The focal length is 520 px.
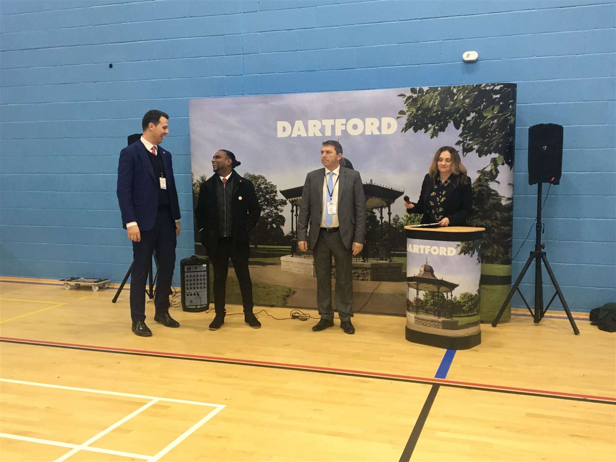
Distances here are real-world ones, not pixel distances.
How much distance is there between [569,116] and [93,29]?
5.48m

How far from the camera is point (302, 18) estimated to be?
18.4ft

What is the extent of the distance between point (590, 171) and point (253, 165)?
3.21 meters

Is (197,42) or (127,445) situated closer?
(127,445)

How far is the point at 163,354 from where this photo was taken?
384 centimetres

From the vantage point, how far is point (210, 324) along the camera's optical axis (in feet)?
15.0

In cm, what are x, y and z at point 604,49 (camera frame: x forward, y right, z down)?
(473, 270, -165)

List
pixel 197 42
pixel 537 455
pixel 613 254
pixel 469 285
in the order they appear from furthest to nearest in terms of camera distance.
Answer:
pixel 197 42 > pixel 613 254 > pixel 469 285 > pixel 537 455

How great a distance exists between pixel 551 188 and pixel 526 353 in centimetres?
188

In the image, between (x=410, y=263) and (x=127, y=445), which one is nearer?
(x=127, y=445)

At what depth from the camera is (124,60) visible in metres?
6.29

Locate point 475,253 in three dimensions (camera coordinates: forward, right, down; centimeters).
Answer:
(398, 128, 17)

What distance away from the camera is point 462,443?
2.46 m

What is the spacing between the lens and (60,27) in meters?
6.51

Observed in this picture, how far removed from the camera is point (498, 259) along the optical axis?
4.64 m

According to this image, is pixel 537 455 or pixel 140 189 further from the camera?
pixel 140 189

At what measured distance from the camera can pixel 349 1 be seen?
213 inches

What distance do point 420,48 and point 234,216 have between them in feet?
8.44

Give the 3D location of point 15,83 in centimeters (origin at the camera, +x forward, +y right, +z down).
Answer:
(677, -380, -191)

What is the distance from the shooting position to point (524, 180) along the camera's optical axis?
502cm

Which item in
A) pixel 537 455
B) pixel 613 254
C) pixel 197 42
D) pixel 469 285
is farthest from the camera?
pixel 197 42

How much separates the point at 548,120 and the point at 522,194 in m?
0.73

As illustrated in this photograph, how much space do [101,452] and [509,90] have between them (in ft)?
13.5
